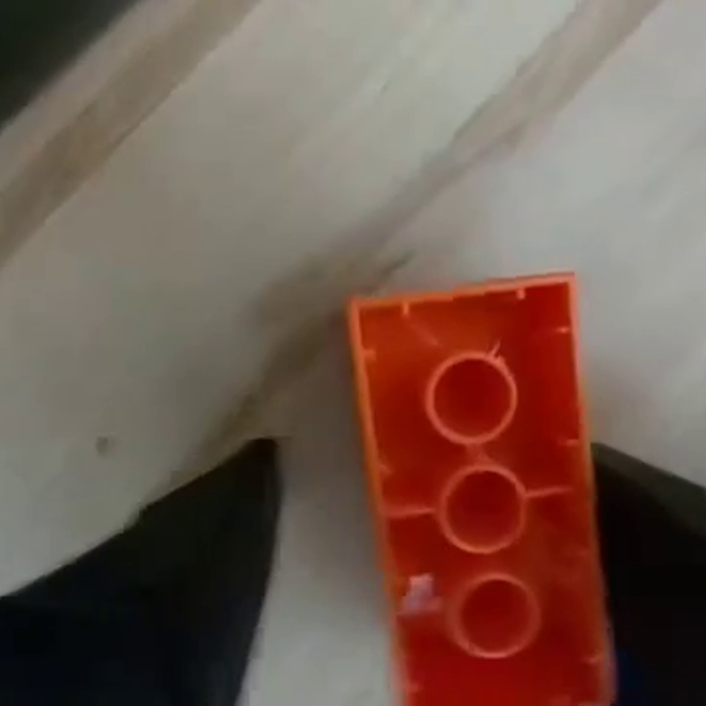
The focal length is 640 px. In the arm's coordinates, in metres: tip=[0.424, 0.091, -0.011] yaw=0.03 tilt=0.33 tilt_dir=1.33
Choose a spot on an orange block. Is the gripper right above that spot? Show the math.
Orange block: pixel (477, 487)
Where the gripper would land: (421, 463)
Error right in the picture ≈ 0.001 m
Error up in the picture ≈ 0.003 m
Picture right, in the arm's axes = (cos(yaw), sin(yaw)) = (cos(0.03), sin(0.03)) = (1.000, 0.030)
Picture up, in the arm's axes = (-sin(yaw), cos(yaw)) = (-0.030, 1.000)
Move = error right * picture right + error up * picture up = 0.001 * (1.000, 0.030) + 0.003 * (-0.030, 1.000) = (0.001, 0.003) m
Goal = tip + move = (0.424, 0.091) + (0.001, 0.003) = (0.425, 0.094) m
Length of the move = sqrt(0.001^2 + 0.003^2) = 0.003 m
Lined up (within 0.02 m)? 0.003 < 0.02, so yes
